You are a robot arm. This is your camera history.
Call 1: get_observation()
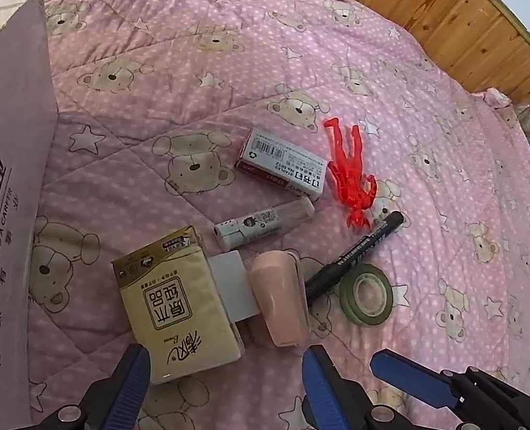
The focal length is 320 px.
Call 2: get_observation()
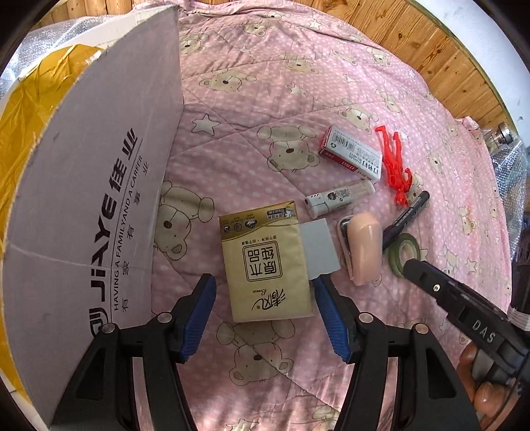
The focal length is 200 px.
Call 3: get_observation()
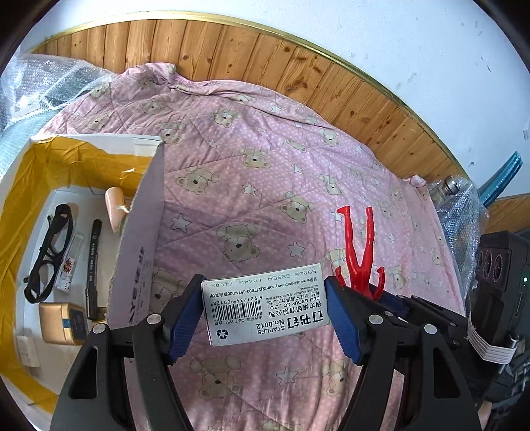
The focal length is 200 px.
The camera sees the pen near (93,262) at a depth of seventeen centimetres.
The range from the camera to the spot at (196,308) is ten centimetres.
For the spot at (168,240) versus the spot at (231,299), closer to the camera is the spot at (231,299).
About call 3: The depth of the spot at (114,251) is twenty-one centimetres.
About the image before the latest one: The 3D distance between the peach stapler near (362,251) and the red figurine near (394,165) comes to fourteen centimetres.
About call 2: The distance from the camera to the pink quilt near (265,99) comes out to twenty centimetres.
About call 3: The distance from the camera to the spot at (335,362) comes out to twenty-three centimetres.
